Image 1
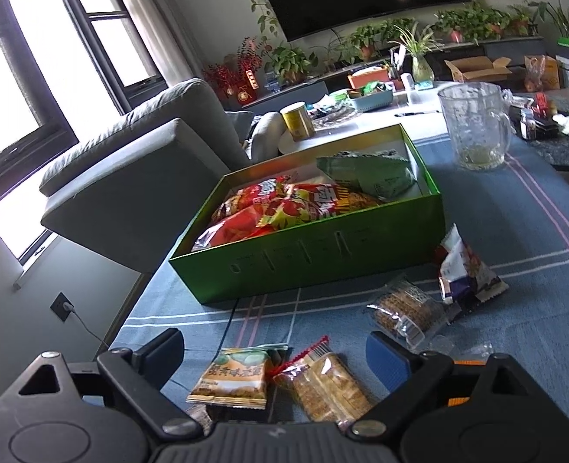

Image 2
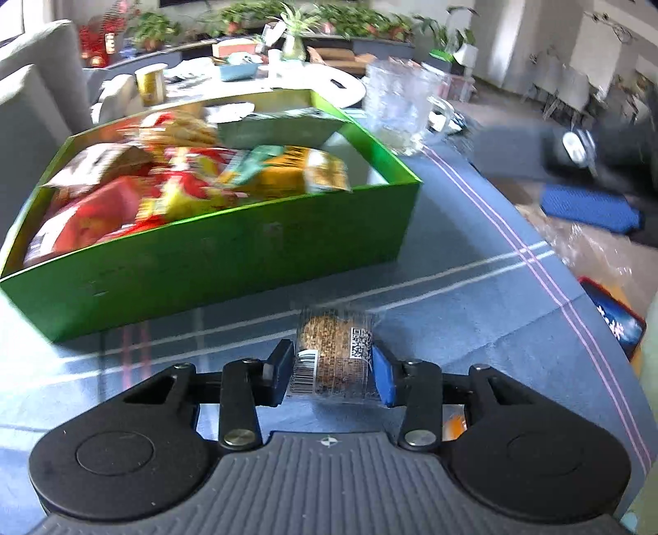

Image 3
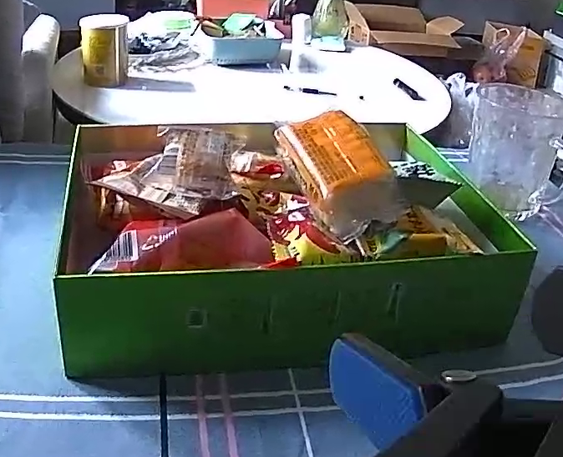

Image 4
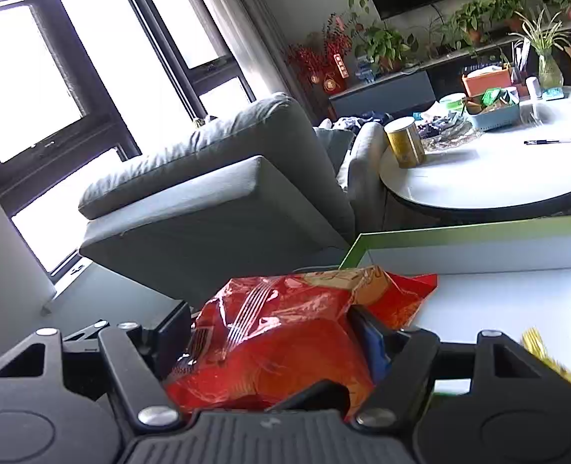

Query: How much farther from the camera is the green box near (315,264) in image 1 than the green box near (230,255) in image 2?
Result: 0.130 m
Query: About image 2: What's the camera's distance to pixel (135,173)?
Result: 0.168 m
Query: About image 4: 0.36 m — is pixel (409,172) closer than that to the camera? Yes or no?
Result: No
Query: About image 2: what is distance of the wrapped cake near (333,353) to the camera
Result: 0.138 m
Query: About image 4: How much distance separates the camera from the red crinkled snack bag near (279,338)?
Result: 0.120 m
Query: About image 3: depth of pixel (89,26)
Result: 0.973 m
